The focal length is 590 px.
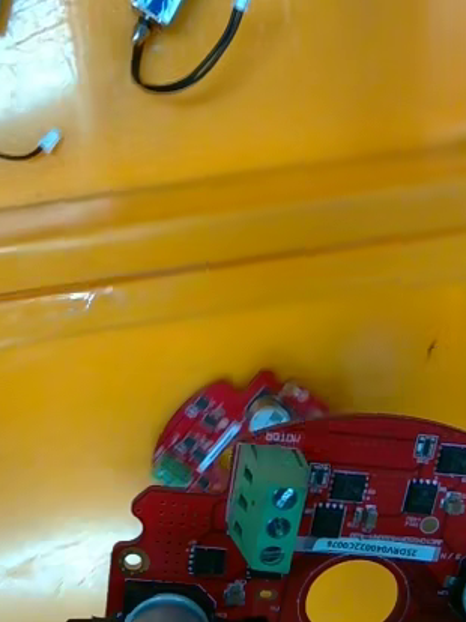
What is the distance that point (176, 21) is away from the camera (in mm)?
221

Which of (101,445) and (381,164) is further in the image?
(101,445)

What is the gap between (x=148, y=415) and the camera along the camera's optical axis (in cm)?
26.2

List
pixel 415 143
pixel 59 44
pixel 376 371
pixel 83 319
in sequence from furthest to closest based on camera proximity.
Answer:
1. pixel 376 371
2. pixel 415 143
3. pixel 59 44
4. pixel 83 319

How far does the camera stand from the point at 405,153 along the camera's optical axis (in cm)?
24.5

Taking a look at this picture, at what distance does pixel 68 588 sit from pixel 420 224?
0.238 meters

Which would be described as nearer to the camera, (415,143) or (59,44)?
(59,44)

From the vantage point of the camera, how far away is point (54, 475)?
10.42 inches

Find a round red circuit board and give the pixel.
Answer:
[418, 615]

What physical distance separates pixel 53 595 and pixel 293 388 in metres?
0.164

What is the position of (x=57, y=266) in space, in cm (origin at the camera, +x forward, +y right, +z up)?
(17.6, -5.3, 1.3)

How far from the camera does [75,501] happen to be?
0.885ft

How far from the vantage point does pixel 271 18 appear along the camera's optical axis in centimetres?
22.6

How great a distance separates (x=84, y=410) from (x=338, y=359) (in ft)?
0.379

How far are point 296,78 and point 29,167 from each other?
0.353 feet

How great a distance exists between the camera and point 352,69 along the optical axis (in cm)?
23.5

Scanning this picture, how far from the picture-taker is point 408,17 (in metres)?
0.232

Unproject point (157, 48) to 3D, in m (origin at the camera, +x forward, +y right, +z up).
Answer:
(0.223, -0.028, 0.096)
